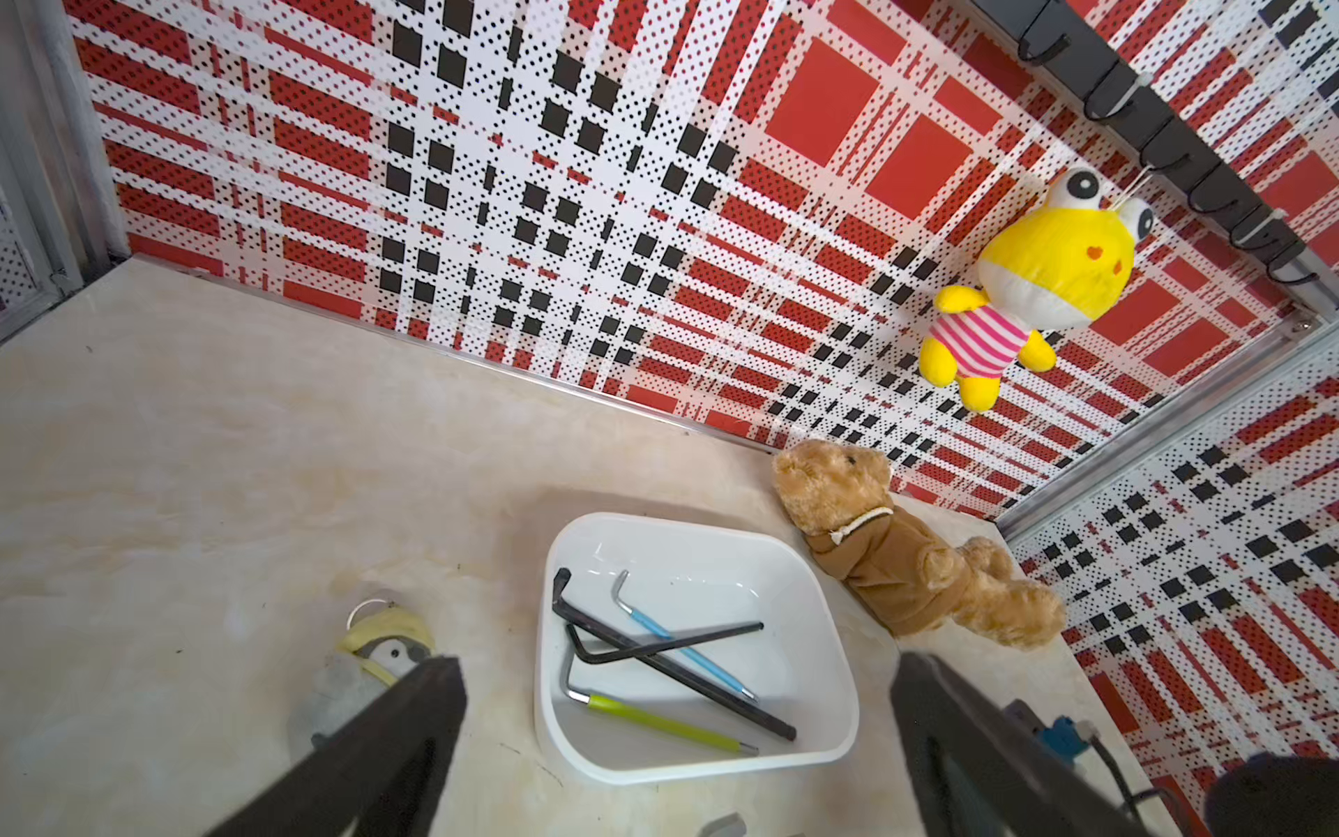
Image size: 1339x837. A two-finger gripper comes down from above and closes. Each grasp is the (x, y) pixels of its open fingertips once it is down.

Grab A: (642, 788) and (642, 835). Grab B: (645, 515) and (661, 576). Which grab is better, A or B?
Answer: B

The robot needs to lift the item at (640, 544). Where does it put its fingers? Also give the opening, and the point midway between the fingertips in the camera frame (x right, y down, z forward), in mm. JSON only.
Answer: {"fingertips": [[745, 733], [759, 815]], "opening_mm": 44, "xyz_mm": [53, 232, 323]}

